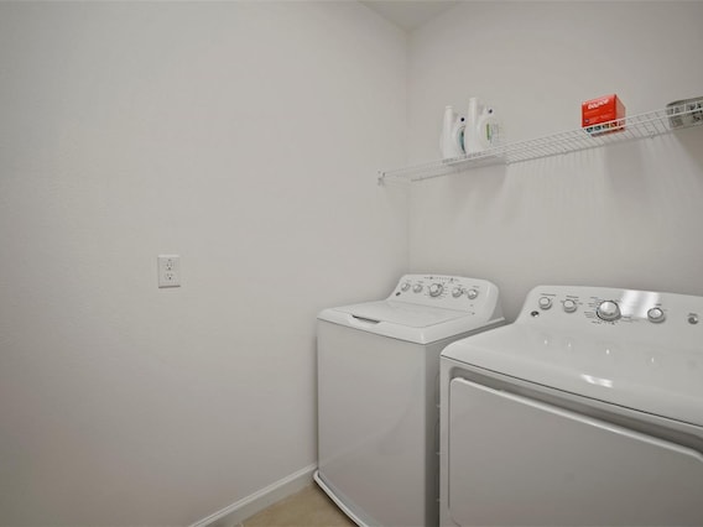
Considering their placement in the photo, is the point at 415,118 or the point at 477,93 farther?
the point at 415,118

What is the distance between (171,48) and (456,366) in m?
1.56

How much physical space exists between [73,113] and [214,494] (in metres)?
1.55

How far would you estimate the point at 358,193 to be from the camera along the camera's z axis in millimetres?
1946

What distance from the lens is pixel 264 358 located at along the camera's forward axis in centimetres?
159

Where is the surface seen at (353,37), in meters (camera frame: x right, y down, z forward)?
(0.01, -1.27, 1.91)

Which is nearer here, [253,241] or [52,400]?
[52,400]

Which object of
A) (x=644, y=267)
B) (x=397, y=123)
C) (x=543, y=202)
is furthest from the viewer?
(x=397, y=123)

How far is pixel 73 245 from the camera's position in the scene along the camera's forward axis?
3.75ft

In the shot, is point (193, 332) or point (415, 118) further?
point (415, 118)

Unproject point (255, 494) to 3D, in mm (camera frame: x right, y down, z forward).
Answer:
(-439, 1060, 1573)

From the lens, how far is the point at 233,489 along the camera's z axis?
151 centimetres

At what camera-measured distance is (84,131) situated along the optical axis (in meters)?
1.15

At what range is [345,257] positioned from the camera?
1883mm

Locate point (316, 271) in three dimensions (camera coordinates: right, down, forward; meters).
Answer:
(-0.18, 0.04, 1.75)

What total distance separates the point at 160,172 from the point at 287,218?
0.56 meters

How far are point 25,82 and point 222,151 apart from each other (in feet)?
1.98

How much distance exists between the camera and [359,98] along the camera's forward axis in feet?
6.40

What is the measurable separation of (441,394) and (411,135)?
167cm

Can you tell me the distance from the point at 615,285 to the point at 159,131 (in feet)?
6.28

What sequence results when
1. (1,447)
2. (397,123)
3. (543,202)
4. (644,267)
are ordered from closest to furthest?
(1,447) < (644,267) < (543,202) < (397,123)

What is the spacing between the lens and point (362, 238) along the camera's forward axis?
1.96m

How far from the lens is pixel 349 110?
74.9 inches
